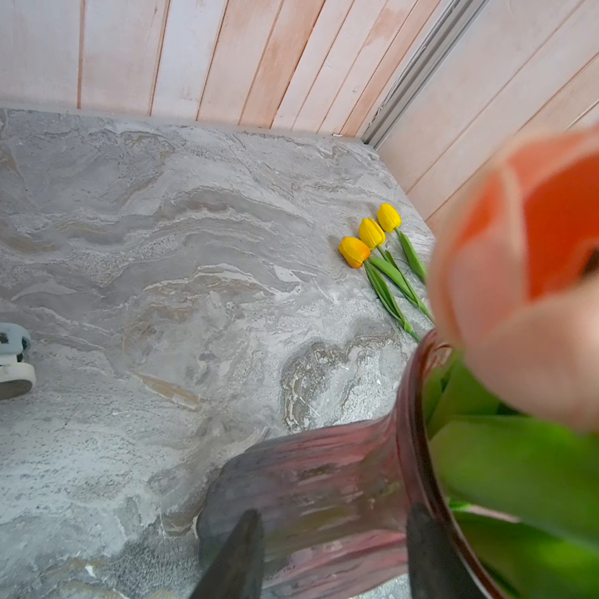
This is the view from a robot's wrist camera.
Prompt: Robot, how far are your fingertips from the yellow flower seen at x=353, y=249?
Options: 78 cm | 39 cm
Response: 39 cm

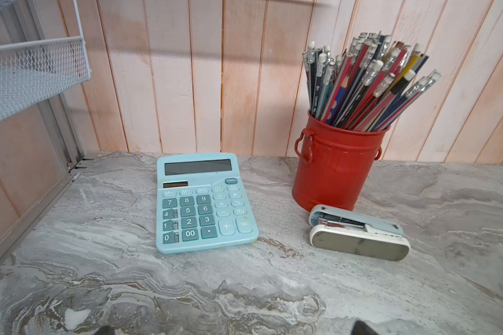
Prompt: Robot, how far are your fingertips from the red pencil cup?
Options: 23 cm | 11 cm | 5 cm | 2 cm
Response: 23 cm

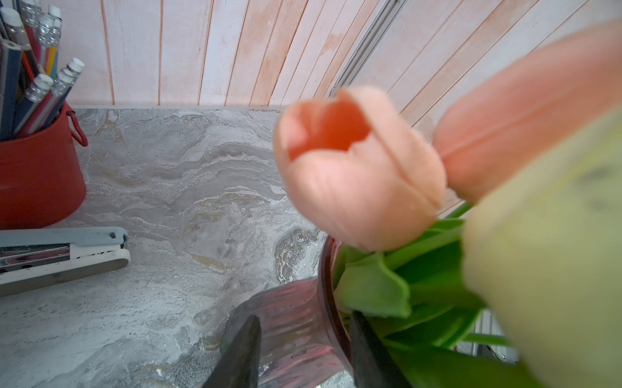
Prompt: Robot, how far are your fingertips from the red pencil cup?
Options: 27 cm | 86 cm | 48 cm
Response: 27 cm

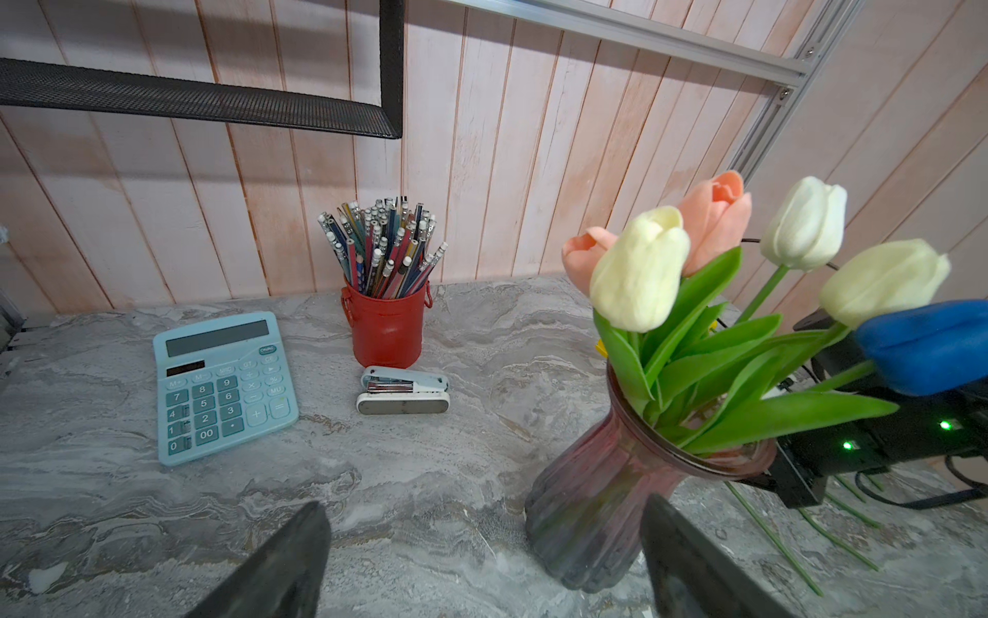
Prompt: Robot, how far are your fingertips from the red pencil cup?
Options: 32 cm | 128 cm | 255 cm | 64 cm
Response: 32 cm

